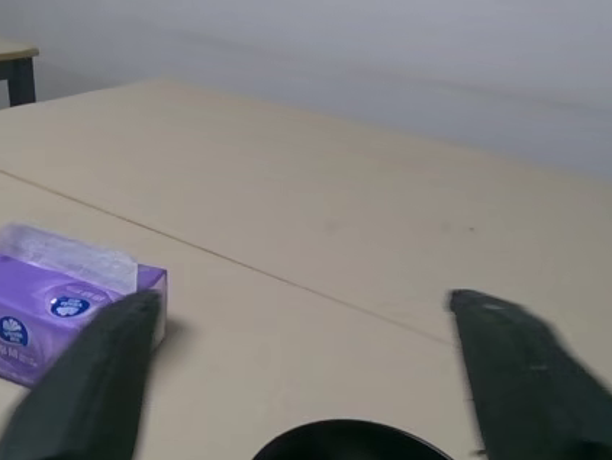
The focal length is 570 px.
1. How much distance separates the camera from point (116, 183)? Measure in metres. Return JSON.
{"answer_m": 0.691}
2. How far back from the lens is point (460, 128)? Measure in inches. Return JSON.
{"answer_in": 54.9}
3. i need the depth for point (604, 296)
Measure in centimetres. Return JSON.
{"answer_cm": 58.4}
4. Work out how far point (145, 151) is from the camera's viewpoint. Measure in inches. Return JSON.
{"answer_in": 32.2}
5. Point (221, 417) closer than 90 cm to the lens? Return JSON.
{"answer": true}
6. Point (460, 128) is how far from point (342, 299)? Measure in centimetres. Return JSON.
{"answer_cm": 98.8}
